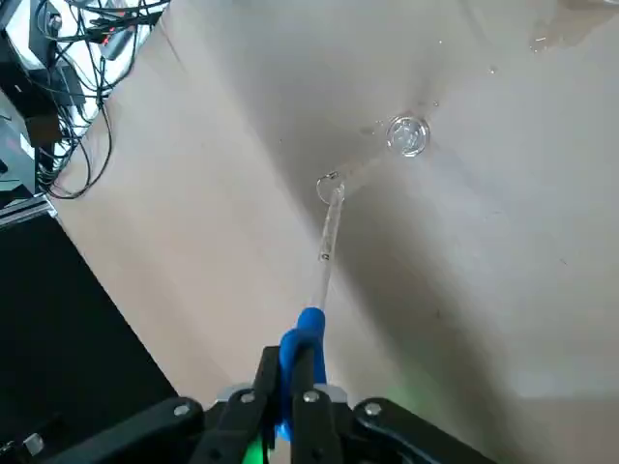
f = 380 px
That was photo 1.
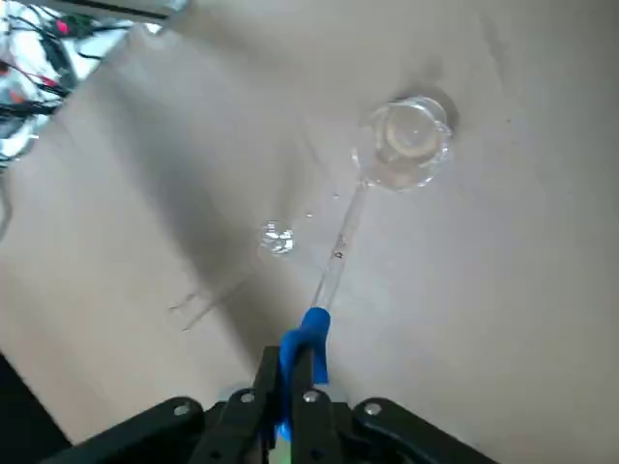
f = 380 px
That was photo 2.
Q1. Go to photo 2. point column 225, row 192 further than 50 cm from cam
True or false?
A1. True.

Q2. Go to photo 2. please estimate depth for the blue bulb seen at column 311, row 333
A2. About 15.9 cm.

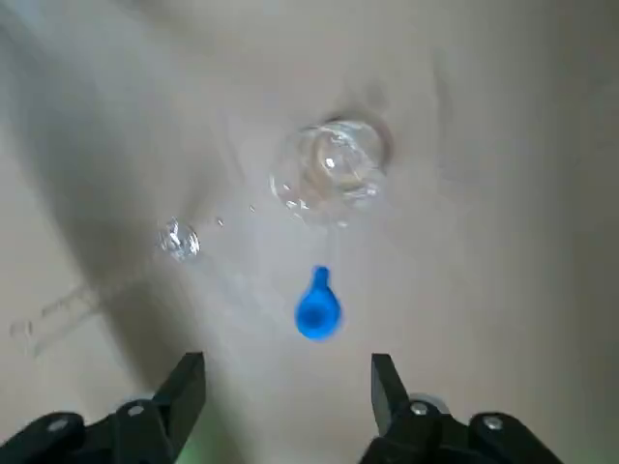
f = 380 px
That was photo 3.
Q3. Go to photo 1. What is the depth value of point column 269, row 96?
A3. About 60.8 cm.

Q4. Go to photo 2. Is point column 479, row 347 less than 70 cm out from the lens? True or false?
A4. True.

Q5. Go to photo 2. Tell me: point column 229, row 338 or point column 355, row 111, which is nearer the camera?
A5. Point column 355, row 111.

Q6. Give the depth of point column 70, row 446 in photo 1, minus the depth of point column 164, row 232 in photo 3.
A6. -12.1 cm.

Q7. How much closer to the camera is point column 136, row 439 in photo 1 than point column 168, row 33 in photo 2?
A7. 45.7 cm.

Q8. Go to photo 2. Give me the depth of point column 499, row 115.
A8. About 42.8 cm.

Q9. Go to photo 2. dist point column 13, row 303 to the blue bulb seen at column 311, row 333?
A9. About 120.6 cm.

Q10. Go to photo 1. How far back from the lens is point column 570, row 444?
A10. About 59.4 cm.

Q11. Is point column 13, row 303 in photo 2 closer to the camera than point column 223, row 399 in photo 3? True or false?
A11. False.

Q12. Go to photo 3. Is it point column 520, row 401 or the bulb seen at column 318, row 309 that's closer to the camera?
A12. The bulb seen at column 318, row 309.

